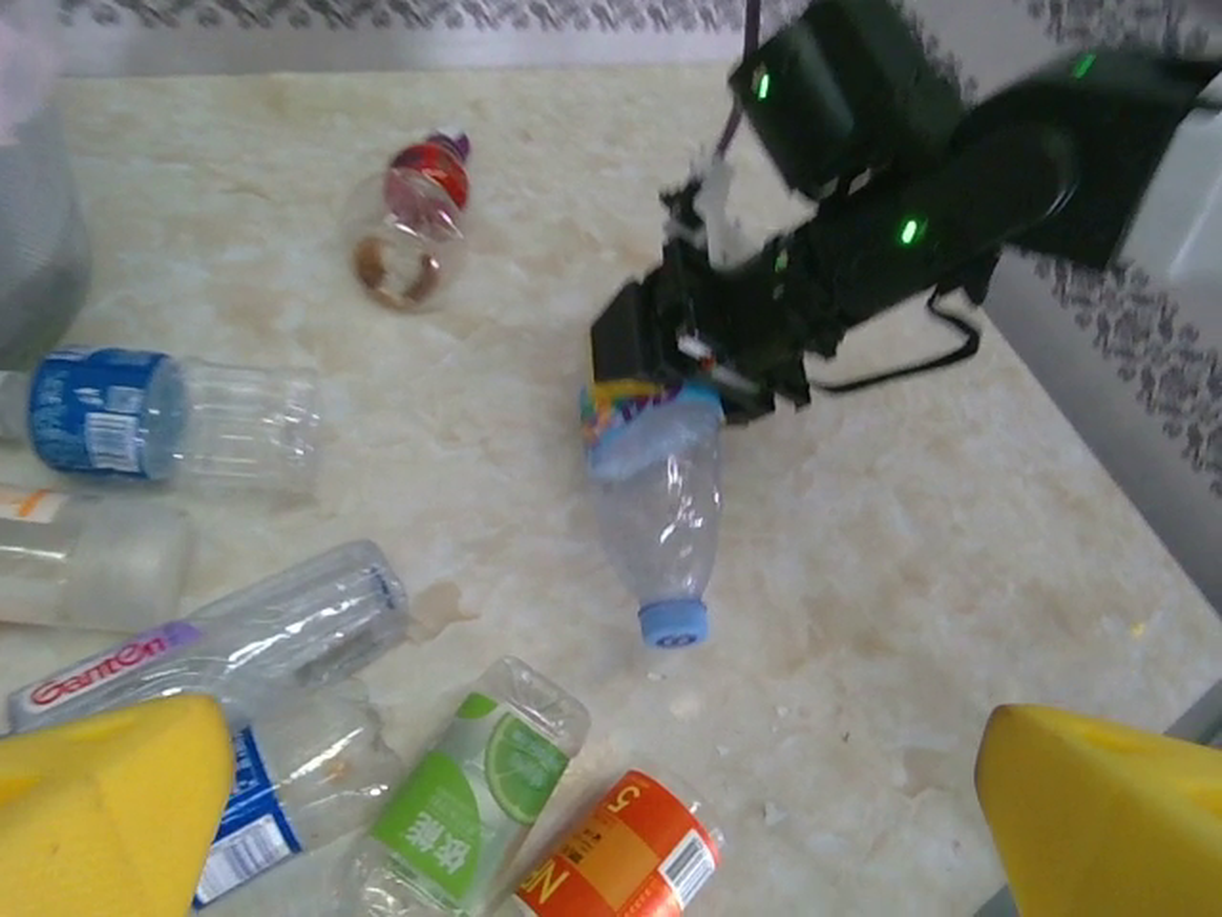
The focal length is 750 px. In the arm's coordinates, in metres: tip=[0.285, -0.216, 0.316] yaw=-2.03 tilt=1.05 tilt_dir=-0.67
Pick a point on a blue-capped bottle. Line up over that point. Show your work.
Blue-capped bottle: pixel (659, 516)
Where the gripper would land: (379, 868)
Gap right in the image ≈ 0.108 m
Gap up in the image ≈ 0.158 m
Image right, in the arm's axes = (cos(yaw), sin(yaw)) = (cos(-2.03), sin(-2.03)) = (-0.443, -0.896)
Image up, in the arm's axes = (-sin(yaw), cos(yaw)) = (0.896, -0.443)
Move = gap right × image right + gap up × image up = 0.108 × (-0.443, -0.896) + 0.158 × (0.896, -0.443) = (0.094, -0.167) m
Goal = tip + move = (0.285, -0.216) + (0.094, -0.167) = (0.379, -0.383) m
Length of the move = √(0.094² + (-0.167)²) = 0.192 m
Already lined up (within 0.02 m)? 0.192 ≥ 0.02, so no
